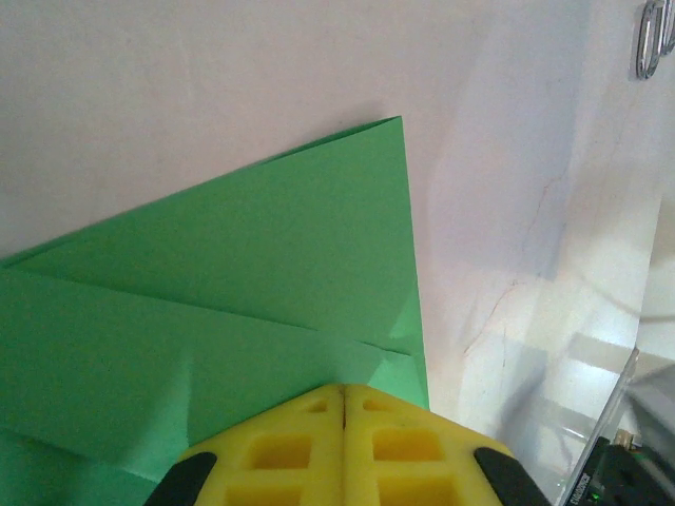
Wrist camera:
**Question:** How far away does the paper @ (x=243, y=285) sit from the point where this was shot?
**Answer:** ~0.070 m

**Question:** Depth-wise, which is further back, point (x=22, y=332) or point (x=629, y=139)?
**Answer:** point (x=629, y=139)

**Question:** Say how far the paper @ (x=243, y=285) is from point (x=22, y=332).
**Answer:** ~0.031 m

